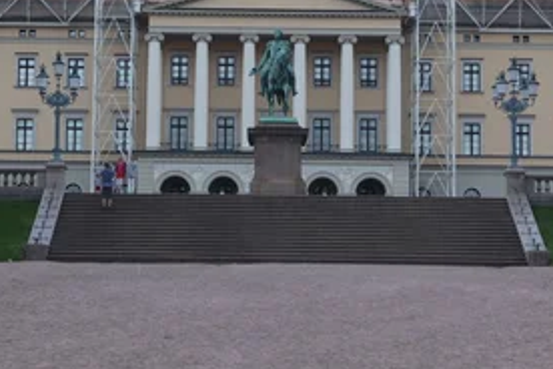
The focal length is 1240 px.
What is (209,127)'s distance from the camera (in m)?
72.0

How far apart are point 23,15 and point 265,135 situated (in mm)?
31936

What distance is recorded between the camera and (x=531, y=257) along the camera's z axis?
31878 millimetres

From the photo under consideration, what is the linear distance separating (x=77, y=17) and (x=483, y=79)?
24.3 m

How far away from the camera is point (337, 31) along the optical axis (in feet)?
228

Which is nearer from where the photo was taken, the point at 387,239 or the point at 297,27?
the point at 387,239

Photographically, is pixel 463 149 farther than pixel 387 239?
Yes

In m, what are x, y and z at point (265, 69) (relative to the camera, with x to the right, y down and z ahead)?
(-0.46, -4.76, 51.05)

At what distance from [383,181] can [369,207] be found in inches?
1184

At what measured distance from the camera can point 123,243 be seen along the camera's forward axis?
33.4 meters

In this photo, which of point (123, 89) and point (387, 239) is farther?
point (123, 89)

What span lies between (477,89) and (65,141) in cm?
2445

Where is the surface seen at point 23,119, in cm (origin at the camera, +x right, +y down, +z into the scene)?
(-1479, -381, 7238)

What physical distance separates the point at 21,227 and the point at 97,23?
3096 centimetres

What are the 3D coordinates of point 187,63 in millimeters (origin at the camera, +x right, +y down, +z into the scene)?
(-5221, -7099, 72446)

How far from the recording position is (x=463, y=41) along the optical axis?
73.2 meters

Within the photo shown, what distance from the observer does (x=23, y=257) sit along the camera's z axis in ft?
104

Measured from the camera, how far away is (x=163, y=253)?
32108mm

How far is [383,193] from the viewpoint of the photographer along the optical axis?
67404 millimetres

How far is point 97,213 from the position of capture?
3662 centimetres

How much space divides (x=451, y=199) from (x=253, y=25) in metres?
32.2
